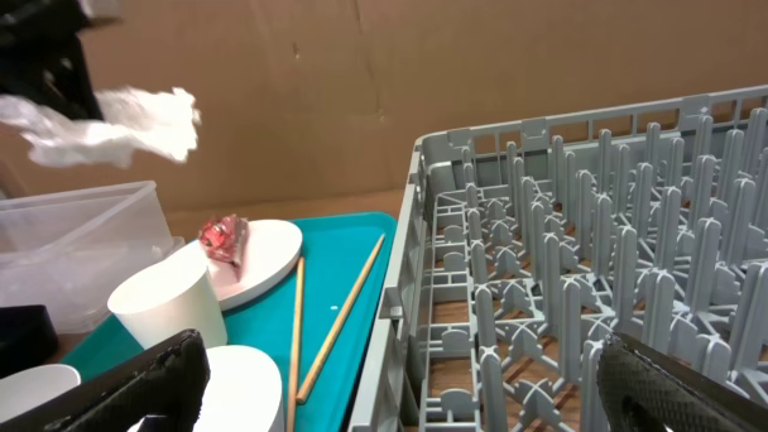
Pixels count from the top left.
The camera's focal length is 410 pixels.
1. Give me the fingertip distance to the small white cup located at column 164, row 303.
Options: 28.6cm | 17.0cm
28.6cm
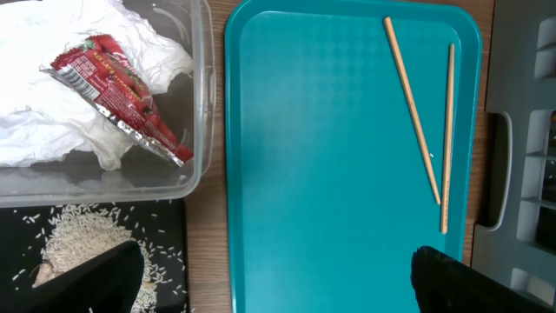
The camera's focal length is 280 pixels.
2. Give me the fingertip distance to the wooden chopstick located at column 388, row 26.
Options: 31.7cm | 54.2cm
31.7cm
